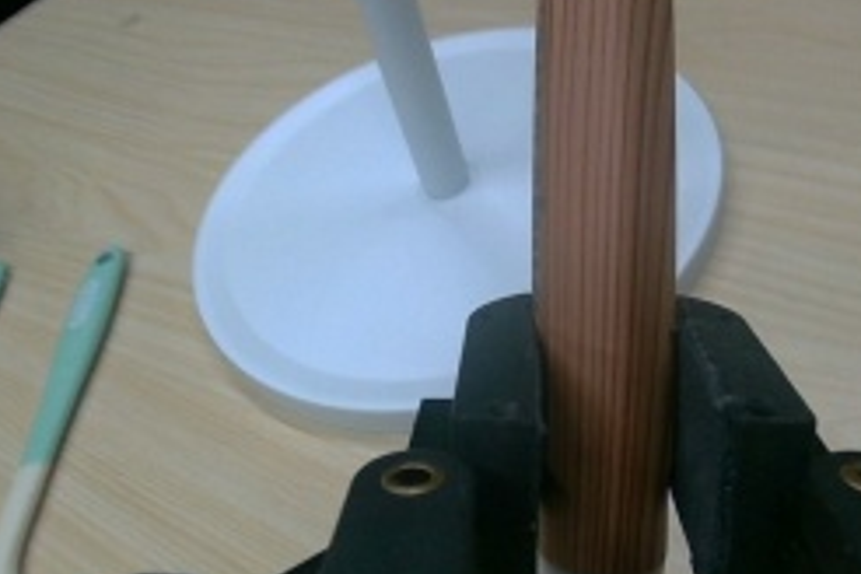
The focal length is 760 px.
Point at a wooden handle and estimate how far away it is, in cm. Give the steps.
Location: (603, 26)
Edges: (537, 250), (673, 250)
Apparent size = 673 − 537 = 136 px
Real size ≈ 1.5 cm
Depth = focal length × real size ÷ apparent size = 760 × 1.5 ÷ 136 = 8.4 cm
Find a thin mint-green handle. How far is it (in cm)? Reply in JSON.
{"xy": [96, 302], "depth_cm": 30.0}
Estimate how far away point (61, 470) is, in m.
0.261
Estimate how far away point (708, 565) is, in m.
0.078
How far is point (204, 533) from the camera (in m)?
0.234
